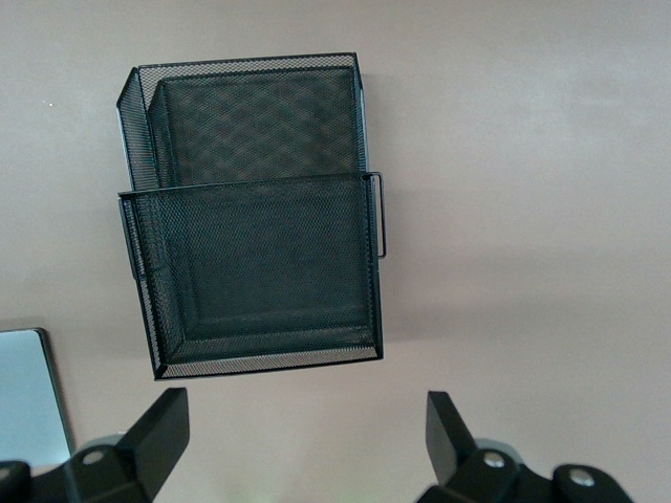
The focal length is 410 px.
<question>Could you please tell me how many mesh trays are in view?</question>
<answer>Two mesh trays</answer>
<question>Determine whether the surface at <516, 481> or the surface at <267, 283> is closer to the camera.</question>
<answer>the surface at <516, 481></answer>
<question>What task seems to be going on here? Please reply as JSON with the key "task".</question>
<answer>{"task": "possibly reaching for or handling the mesh trays with a gripper"}</answer>
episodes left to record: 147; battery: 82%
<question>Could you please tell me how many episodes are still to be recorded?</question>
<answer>147 episodes</answer>
<question>So how far away from us is the surface at <93, 157> in this picture? I need it in cm.</question>
<answer>approx. 52.3cm</answer>
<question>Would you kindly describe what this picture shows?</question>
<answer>Two empty dark mesh trays sit on a plain pale surface, with black gripper parts at the bottom and part of a flat, pale, dark-edged object at the left.</answer>
